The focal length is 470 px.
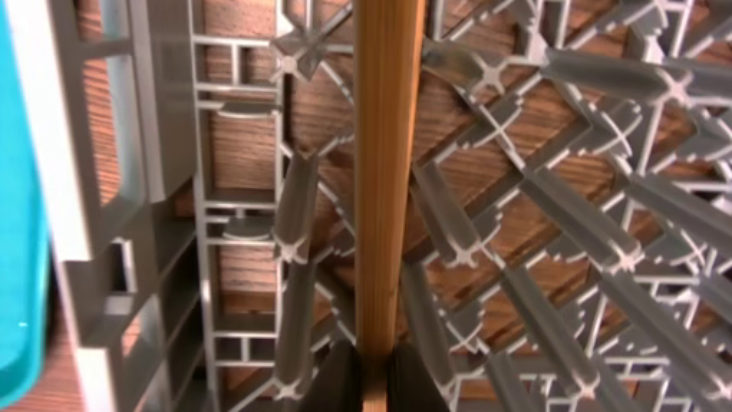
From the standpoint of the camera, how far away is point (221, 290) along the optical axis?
0.810 ft

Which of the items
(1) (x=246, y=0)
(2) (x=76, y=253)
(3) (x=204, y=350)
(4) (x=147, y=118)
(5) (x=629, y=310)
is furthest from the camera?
(3) (x=204, y=350)

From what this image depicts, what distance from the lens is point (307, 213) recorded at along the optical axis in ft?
0.500

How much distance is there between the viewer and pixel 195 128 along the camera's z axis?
19.8cm

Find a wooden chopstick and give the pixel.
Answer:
[388, 157]

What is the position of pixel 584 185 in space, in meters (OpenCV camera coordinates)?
(0.110, -0.010, 0.232)

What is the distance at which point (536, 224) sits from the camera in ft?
0.799

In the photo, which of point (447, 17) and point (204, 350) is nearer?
point (447, 17)

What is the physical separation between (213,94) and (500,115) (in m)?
0.124

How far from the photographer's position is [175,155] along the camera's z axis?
0.176 meters

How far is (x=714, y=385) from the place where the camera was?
0.169m

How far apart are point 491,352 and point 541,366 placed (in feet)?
0.116

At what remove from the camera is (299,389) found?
0.518ft

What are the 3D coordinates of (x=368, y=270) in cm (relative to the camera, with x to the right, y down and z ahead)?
(0.0, 1.1, 7.8)

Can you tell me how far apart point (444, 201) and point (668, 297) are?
0.537ft

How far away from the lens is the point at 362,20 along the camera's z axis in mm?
56

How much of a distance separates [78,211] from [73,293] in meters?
0.027

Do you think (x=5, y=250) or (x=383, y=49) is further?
(x=5, y=250)
